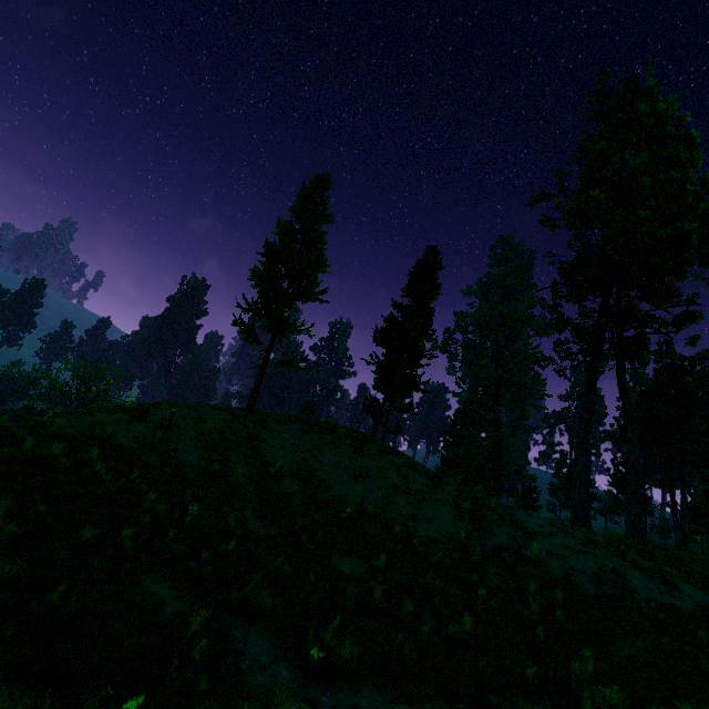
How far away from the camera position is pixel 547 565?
11.8 m

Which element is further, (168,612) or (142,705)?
(168,612)

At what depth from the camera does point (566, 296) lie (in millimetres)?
31250

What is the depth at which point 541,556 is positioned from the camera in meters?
12.1

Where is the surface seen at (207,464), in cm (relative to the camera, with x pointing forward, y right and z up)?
(1231, -510, -383)

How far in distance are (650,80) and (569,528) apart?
3844 centimetres

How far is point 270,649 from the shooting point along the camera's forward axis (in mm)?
4352

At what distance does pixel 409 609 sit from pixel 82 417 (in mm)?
13042

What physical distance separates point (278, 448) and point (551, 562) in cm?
1096

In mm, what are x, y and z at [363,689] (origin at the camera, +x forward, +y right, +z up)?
(4016, 107, -3796)

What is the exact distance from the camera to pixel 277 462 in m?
14.5

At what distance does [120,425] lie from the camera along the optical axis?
1283cm

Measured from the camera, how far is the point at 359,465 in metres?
16.5

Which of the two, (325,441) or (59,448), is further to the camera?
(325,441)

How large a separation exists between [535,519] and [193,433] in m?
16.6

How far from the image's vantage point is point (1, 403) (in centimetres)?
7519

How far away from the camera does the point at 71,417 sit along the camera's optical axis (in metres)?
13.2

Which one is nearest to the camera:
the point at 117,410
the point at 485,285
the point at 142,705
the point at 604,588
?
the point at 142,705

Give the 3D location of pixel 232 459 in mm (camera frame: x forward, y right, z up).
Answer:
(13594, -4694, -4014)

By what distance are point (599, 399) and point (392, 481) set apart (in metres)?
79.2

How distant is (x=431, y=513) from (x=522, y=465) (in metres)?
71.1

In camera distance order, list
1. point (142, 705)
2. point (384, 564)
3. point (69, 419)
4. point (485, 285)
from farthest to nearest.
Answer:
point (485, 285) > point (69, 419) > point (384, 564) > point (142, 705)

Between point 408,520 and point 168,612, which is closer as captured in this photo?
point 168,612
